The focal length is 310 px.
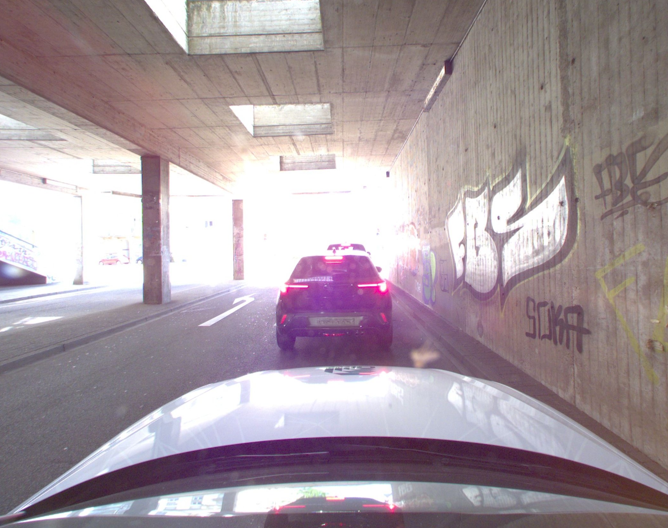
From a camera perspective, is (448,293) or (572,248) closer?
(572,248)

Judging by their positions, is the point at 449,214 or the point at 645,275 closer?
the point at 645,275

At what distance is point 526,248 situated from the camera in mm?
3420

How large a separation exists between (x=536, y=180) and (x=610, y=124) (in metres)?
0.93

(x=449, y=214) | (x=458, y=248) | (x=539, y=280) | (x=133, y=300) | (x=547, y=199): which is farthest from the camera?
(x=133, y=300)

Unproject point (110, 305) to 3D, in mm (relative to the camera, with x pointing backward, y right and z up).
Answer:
(-9272, -6425, -1166)

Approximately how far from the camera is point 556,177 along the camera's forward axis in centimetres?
284

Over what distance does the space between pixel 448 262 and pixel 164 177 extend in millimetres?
7959

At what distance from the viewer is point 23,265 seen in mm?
15093

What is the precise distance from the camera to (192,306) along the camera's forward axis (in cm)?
886

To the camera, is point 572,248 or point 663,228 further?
point 572,248

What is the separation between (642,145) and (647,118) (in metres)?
0.17

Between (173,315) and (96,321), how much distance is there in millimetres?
1450

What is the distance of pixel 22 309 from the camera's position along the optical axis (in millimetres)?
9390

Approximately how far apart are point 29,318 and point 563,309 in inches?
427

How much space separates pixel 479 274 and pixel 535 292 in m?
1.40

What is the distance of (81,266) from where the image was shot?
1618 cm

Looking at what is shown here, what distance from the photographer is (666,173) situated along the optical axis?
1.87m

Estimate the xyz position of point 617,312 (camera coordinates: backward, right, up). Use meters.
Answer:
(-2.27, 2.14, -0.36)

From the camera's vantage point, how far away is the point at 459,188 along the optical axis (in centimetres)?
525

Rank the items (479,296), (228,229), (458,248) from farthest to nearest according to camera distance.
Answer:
(228,229) > (458,248) > (479,296)

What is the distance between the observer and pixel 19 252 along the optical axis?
14.9 meters

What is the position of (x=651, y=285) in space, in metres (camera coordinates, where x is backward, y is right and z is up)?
(-2.00, 2.14, -0.14)
